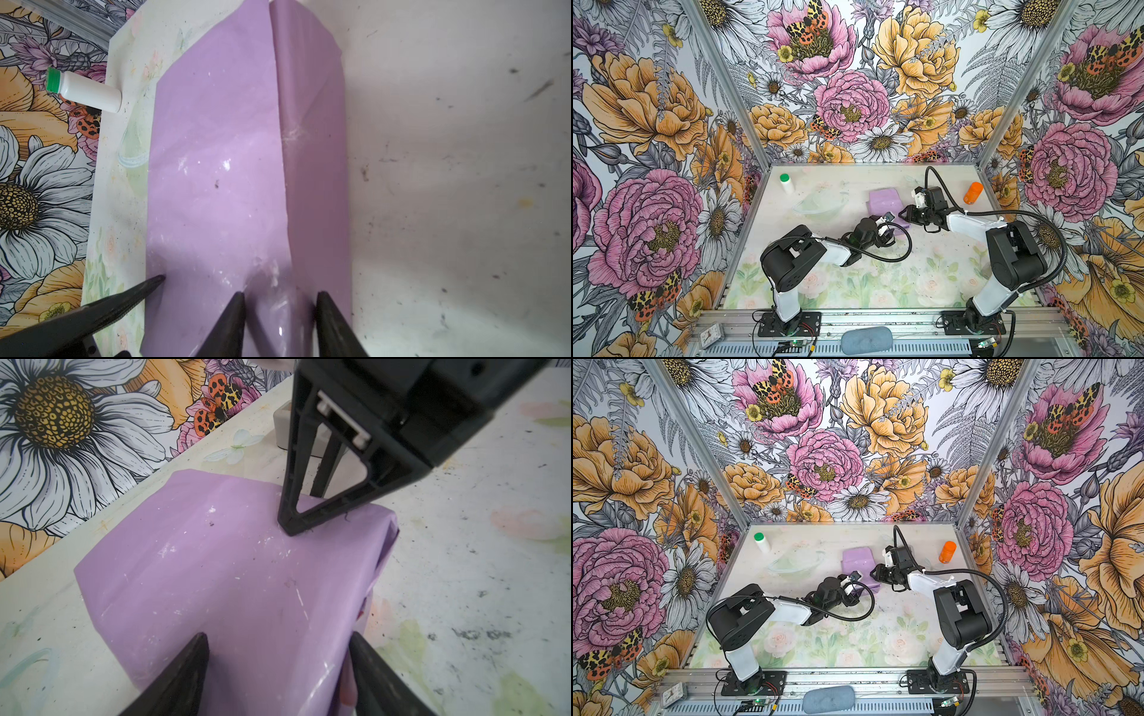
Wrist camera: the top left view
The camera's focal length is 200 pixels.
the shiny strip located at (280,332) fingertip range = 14 millimetres
